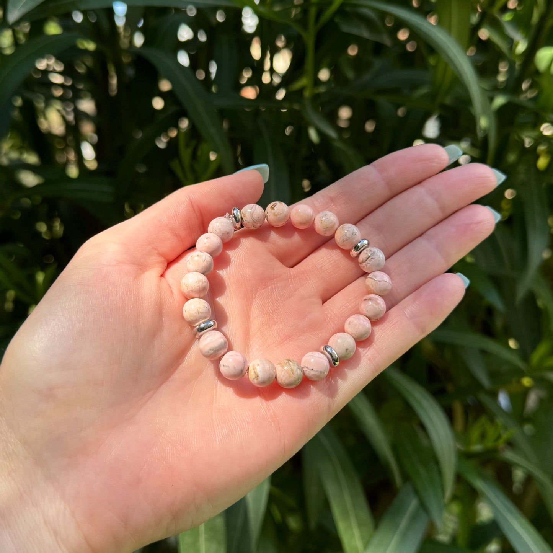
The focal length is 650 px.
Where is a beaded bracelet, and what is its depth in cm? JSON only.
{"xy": [314, 358], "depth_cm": 21.1}
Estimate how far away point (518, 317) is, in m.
0.272
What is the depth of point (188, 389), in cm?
20.3
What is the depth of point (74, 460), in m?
0.188
